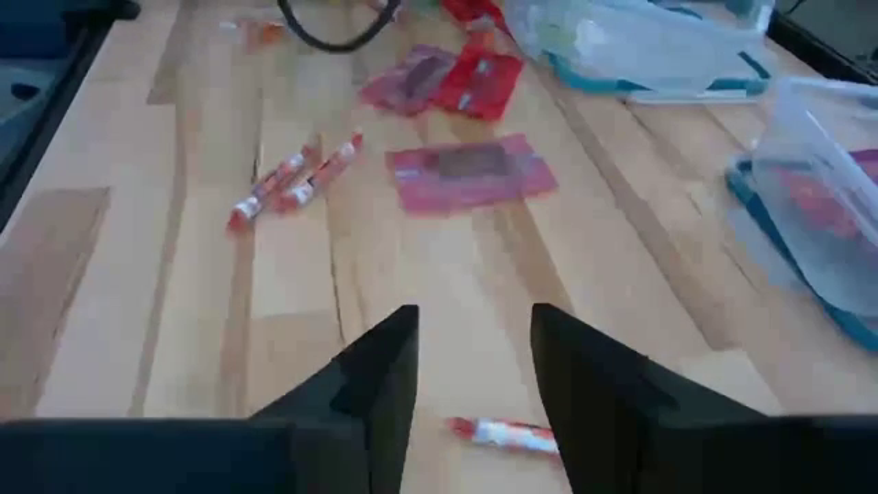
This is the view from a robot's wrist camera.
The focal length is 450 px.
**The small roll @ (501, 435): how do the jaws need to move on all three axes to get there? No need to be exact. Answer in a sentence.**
You'd move 2 centimetres right, 9 centimetres down and 6 centimetres forward.

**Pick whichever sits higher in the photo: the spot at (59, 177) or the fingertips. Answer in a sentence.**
The spot at (59, 177) is higher in the photo.

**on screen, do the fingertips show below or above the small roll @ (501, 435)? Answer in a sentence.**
The fingertips appear above the small roll @ (501, 435) in the camera image.

